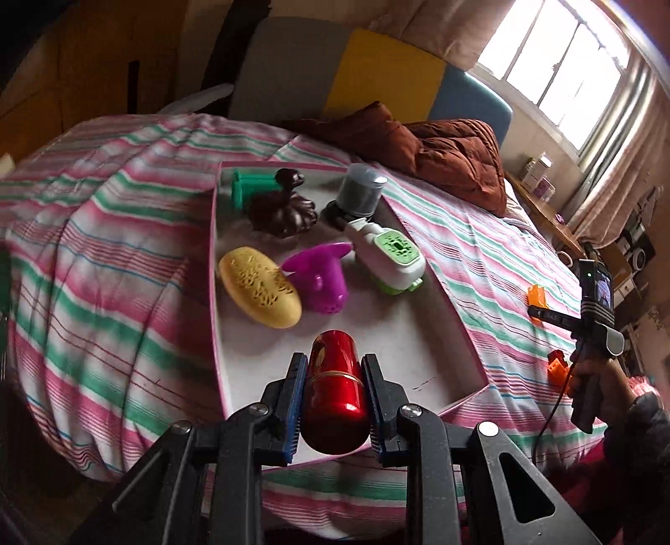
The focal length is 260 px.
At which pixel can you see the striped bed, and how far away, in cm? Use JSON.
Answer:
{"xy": [125, 235], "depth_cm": 19.1}

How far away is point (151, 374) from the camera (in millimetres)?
132

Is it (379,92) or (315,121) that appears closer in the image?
(315,121)

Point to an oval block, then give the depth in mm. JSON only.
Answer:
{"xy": [259, 287], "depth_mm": 166}

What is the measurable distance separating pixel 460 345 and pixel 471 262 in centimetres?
19.1

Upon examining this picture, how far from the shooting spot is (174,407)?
128mm

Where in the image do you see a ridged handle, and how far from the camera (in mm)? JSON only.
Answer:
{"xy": [246, 187], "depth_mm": 222}

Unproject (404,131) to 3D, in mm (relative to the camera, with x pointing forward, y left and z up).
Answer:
(393, -132, 295)

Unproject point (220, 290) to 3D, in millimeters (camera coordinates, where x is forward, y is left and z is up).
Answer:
(185, 86, 2)

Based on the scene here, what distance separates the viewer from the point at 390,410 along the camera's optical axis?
7.8 centimetres

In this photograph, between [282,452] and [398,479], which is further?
[398,479]

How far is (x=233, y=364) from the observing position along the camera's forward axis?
15.7 cm

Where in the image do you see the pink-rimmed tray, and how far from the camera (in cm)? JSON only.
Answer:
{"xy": [418, 336], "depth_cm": 21.4}

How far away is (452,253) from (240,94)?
971mm

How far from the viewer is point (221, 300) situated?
7.11 inches

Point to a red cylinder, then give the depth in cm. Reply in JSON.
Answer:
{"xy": [335, 403], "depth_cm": 8.3}

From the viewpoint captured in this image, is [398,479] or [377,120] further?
[377,120]

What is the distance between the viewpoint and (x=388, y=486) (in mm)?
137

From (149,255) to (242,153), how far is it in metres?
0.22

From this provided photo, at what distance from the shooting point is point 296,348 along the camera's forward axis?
17.8 centimetres

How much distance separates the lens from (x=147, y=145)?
0.932 ft

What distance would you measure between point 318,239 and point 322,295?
88 mm
